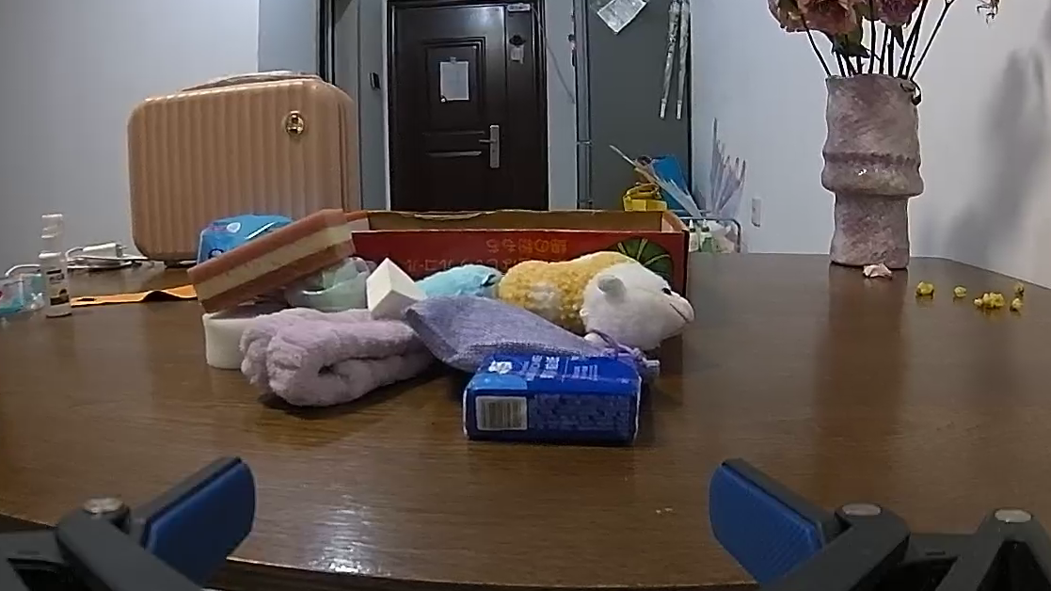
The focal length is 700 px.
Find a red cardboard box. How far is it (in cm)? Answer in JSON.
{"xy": [427, 243], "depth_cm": 53.0}
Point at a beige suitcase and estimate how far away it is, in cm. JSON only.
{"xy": [271, 145], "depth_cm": 83.8}
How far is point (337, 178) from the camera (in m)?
0.88
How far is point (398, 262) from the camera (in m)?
0.54
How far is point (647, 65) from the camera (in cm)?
320.3
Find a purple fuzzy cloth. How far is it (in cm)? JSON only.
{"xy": [307, 358], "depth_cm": 33.2}
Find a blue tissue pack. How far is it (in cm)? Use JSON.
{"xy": [521, 395], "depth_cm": 29.6}
